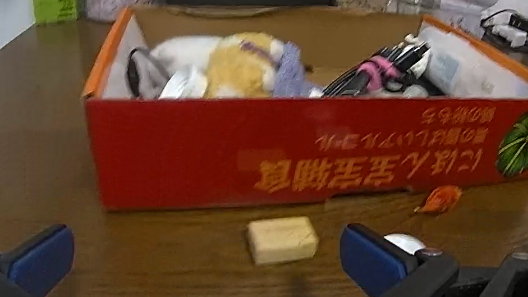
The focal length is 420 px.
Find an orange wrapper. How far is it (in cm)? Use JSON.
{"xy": [438, 198], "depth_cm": 22.4}
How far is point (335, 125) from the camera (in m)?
0.209
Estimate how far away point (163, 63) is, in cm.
34.8
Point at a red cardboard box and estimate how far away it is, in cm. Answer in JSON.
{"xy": [324, 150], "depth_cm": 21.6}
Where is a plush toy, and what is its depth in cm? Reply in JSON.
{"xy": [239, 68], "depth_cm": 29.6}
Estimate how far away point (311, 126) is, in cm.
20.8
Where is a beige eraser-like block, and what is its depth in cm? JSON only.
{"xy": [282, 241], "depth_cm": 19.7}
